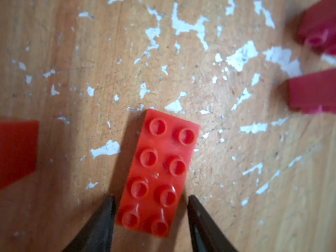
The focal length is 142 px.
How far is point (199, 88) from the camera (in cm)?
9.6
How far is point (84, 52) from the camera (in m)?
0.091
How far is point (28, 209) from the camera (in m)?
0.093
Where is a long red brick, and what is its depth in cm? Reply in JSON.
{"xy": [158, 173], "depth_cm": 8.4}
